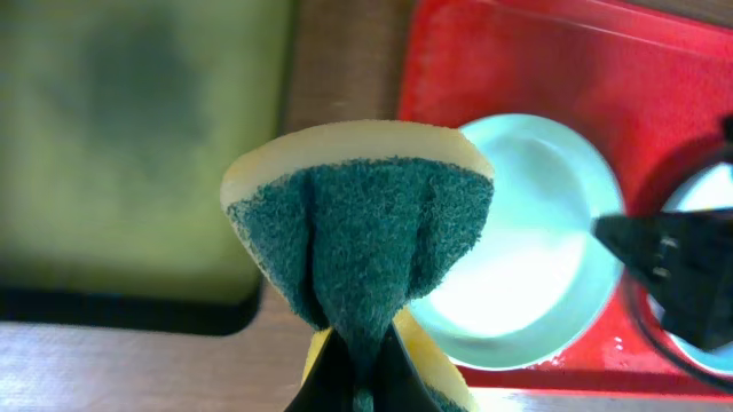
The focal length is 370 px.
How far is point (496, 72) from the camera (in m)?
0.27
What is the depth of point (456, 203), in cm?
7.0
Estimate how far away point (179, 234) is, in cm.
24.5
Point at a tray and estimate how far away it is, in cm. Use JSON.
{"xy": [614, 68], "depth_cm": 29.0}
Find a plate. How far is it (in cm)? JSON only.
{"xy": [518, 301], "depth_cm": 29.5}
